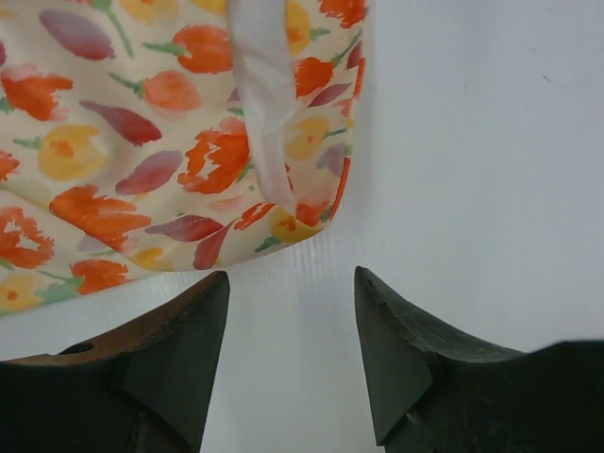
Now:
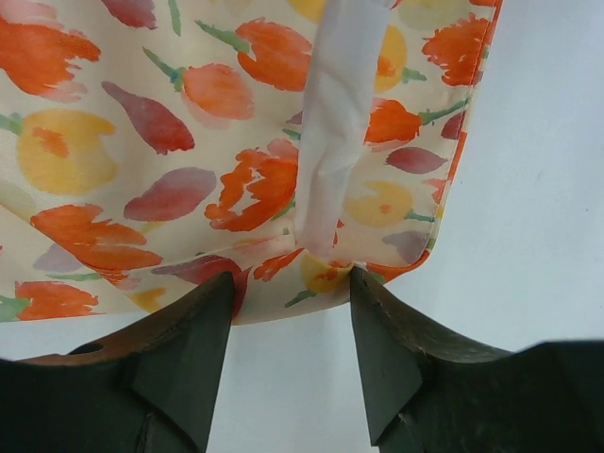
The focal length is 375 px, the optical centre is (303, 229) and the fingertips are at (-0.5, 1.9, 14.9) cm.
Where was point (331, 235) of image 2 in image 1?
[286, 180]
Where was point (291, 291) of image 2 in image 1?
[259, 238]
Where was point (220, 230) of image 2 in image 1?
[193, 193]
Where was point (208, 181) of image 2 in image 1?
[176, 158]
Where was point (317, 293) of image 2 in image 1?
[281, 239]
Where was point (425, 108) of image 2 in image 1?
[334, 53]
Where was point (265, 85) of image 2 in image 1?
[203, 75]
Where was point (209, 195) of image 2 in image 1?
[179, 167]
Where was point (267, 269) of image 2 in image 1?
[246, 222]
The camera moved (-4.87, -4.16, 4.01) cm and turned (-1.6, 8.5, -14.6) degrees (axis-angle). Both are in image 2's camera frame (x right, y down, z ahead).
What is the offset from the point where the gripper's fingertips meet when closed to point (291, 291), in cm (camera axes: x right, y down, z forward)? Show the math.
Same point in image 1: (259, 238)
Lens distortion: small
Without the rotation = (259, 238) rotated by (1.6, -8.5, 14.6) degrees = (202, 209)
Parallax in x = 202 - 291 = -89 px
Pixels from centre = 202 - 303 = -101 px
Depth = (focal length * move right - pixels from centre * move ahead) / parallax = (375 * (-4.87) - (-101) * 4.01) / (-89) = (-1826.25 - (-405.01)) / (-89) = -1421.24 / (-89) = 16.0 cm
Right of the camera = (x - centre x) * depth / focal length = (291 - 303) * 16.0 / 375 = -0.5 cm
Down from the camera = (y - centre y) * depth / focal length = (291 - 229) * 16.0 / 375 = 2.6 cm
From the fingertips = (right, down, depth) - fingertips = (-0.5, 2.6, 16.0) - (-0.5, 1.9, 14.9) = (0.0, 0.7, 1.1) cm
Between the fingers? maybe
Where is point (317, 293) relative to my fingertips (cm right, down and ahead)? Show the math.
Same point in image 1: (281, 239)
Lens distortion: small
Without the rotation = (281, 239) rotated by (1.6, -8.5, 14.6) degrees = (224, 216)
Parallax in x = 224 - 317 = -93 px
Pixels from centre = 224 - 303 = -79 px
Depth = (focal length * move right - pixels from centre * move ahead) / parallax = (375 * (-4.87) - (-79) * 4.01) / (-93) = (-1826.25 - (-316.79)) / (-93) = -1509.46 / (-93) = 16.2 cm
Right of the camera = (x - centre x) * depth / focal length = (317 - 303) * 16.2 / 375 = 0.6 cm
Down from the camera = (y - centre y) * depth / focal length = (293 - 229) * 16.2 / 375 = 2.8 cm
From the fingertips = (right, down, depth) - fingertips = (0.6, 2.8, 16.2) - (-0.5, 1.9, 14.9) = (1.1, 0.9, 1.3) cm
Between the fingers? maybe
